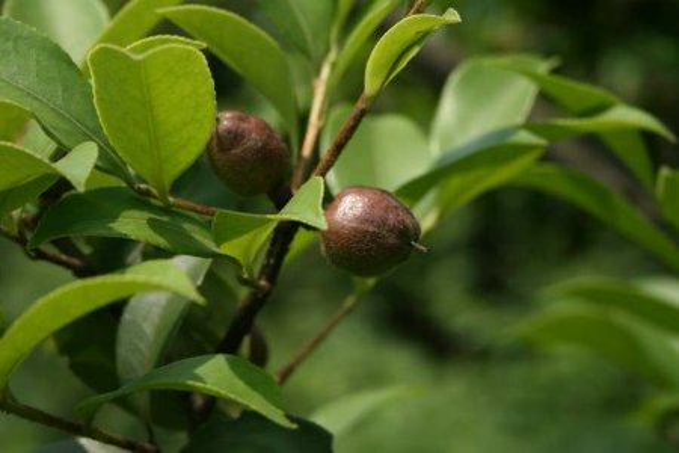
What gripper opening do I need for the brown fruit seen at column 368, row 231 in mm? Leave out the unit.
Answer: 17
